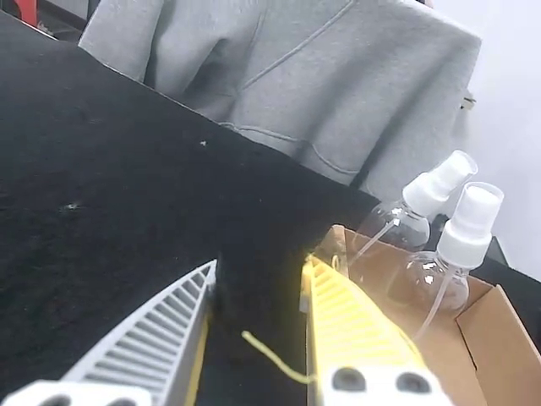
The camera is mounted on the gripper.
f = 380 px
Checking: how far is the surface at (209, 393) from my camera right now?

21.4 centimeters

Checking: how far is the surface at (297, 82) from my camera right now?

45.5 centimeters

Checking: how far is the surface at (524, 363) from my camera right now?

27.2 centimeters

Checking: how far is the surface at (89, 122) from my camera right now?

35.7 centimeters

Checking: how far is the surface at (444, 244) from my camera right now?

22.4 centimeters

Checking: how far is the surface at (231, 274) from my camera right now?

28.5 centimeters

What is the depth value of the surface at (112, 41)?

48.1 centimeters

